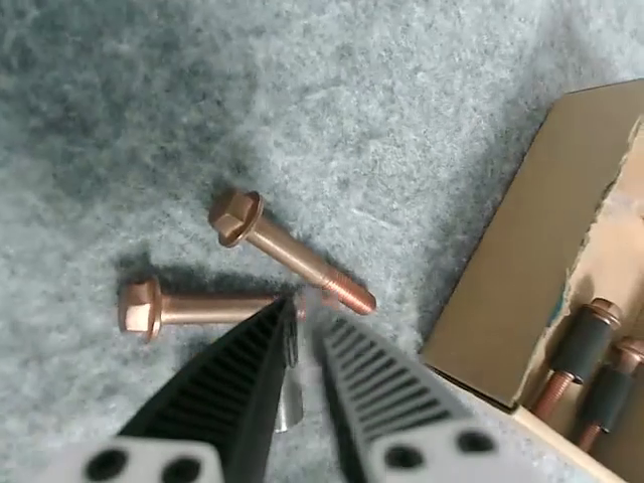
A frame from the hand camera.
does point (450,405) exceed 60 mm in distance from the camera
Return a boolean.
True
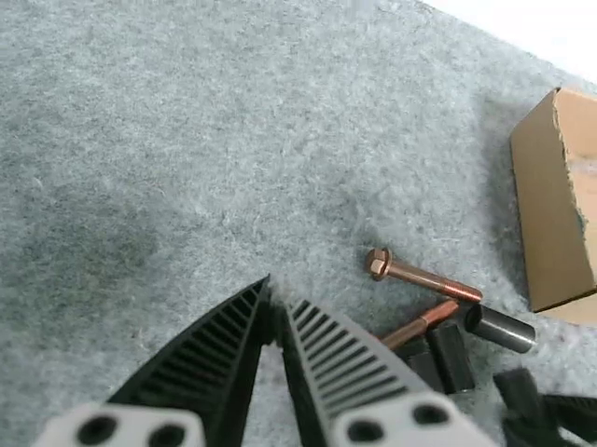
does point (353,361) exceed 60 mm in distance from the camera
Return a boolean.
True
